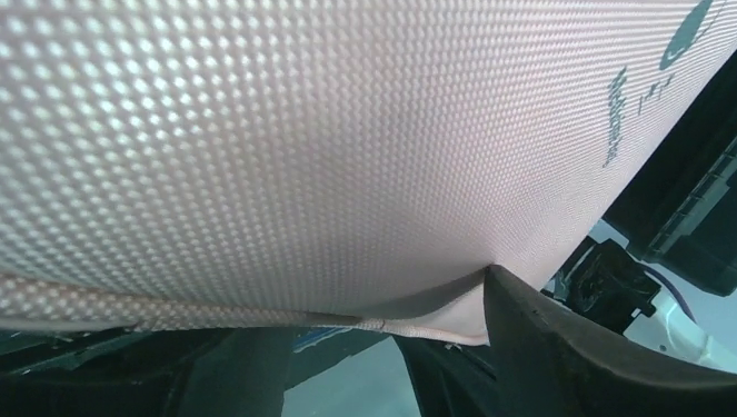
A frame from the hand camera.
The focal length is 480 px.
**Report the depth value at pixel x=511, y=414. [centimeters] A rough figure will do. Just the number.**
10

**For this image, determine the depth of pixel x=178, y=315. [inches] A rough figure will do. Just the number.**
3

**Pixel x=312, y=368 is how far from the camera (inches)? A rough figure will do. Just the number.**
15

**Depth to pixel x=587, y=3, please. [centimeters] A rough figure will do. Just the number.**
9

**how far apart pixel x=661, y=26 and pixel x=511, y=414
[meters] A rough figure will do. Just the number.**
0.10

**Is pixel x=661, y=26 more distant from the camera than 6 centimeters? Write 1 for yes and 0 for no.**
1

